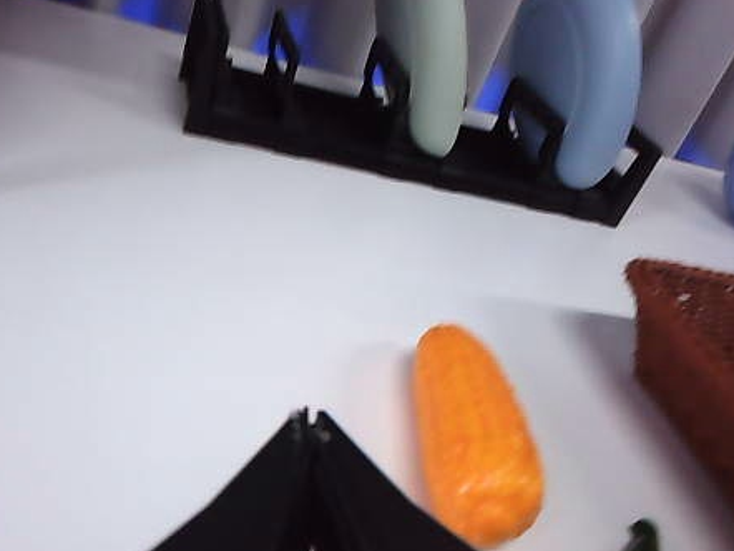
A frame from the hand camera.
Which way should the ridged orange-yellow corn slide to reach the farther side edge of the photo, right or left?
left
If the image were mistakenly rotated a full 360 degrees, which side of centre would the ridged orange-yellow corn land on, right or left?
right
